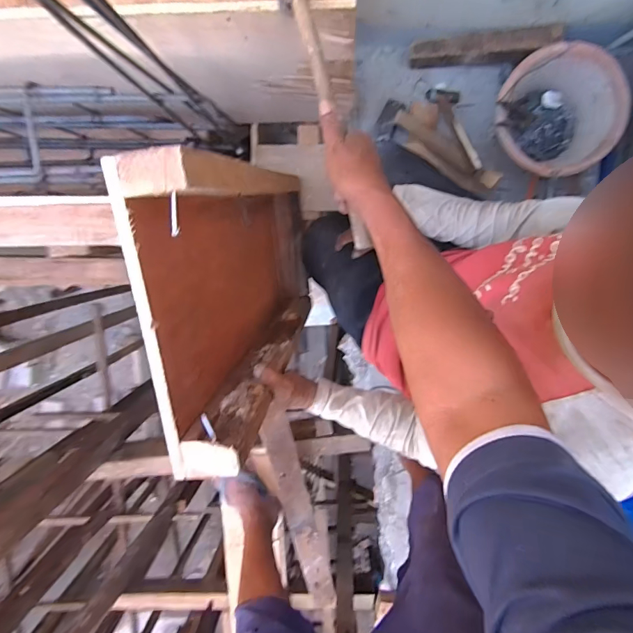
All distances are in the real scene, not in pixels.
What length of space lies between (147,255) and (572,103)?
37.09 inches

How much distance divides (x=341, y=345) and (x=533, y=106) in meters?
0.772

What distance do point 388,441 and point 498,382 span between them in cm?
36.3

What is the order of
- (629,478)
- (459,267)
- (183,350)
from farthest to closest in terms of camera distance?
(459,267), (183,350), (629,478)

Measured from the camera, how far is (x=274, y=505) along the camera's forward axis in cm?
104.4

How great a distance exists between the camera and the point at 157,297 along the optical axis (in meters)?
0.386

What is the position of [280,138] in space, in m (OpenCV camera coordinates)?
(-0.093, -0.497, 1.074)

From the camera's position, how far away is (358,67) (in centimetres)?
89.3

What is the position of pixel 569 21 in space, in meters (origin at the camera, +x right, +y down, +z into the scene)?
(0.536, -0.624, 0.746)

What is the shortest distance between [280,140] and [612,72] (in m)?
0.782

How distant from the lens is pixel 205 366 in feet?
1.603

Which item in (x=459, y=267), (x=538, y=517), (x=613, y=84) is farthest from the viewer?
(x=613, y=84)

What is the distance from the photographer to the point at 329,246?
80.3cm

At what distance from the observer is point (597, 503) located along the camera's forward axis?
0.700ft

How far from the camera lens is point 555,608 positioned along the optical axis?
0.175 m

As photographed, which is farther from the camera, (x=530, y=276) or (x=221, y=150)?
(x=221, y=150)

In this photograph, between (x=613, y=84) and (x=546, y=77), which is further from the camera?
(x=546, y=77)

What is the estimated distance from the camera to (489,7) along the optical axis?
0.708m

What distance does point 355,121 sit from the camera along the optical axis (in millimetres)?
947

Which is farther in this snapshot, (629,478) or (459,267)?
(459,267)

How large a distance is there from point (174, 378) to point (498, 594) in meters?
0.321

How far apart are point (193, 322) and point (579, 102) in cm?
91.6

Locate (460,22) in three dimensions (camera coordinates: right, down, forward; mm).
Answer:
(301, -611, 755)
